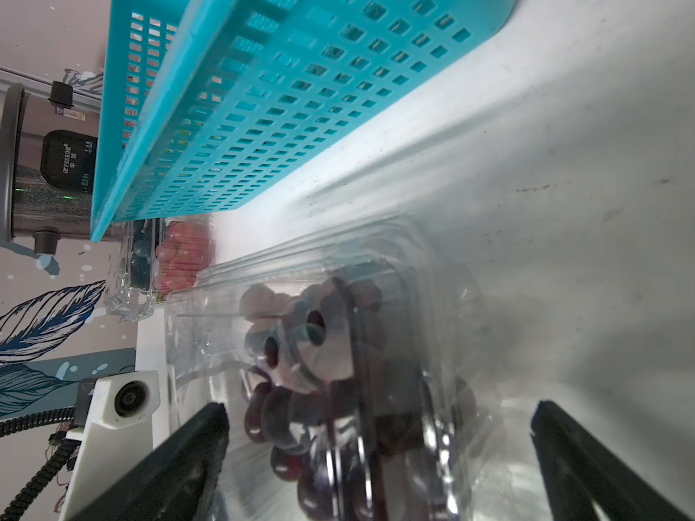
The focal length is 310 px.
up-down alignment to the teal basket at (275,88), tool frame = Up: 8.3 cm
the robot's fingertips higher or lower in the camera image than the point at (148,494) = Higher
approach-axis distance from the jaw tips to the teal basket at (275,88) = 7.4 cm
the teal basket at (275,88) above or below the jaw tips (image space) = Above
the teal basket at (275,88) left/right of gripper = Left
